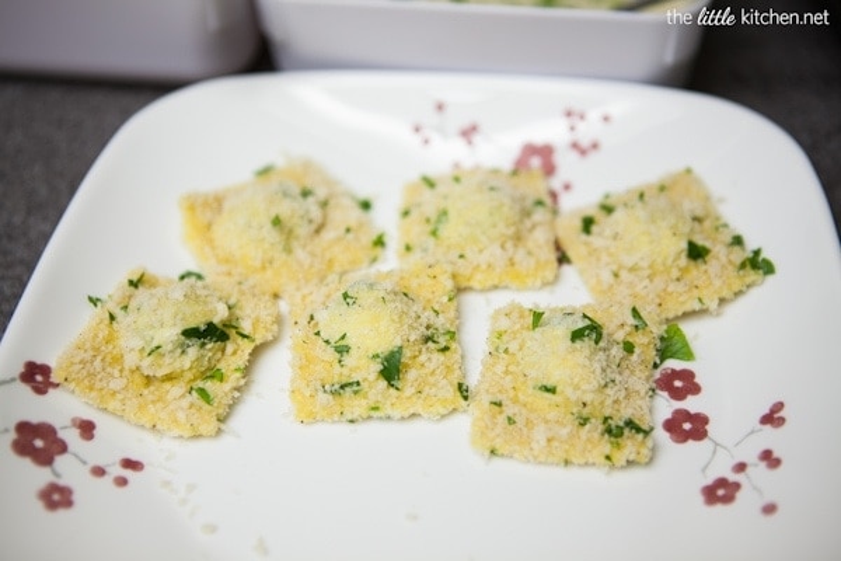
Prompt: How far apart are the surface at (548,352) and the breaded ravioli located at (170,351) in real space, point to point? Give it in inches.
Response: 4.1 in

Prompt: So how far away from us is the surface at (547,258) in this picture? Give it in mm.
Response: 376 mm

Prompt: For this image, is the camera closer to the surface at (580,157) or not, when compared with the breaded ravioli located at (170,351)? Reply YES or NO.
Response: NO

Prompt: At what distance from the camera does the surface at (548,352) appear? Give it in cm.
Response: 34.1 cm

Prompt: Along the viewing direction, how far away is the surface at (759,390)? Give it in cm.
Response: 34.4 cm

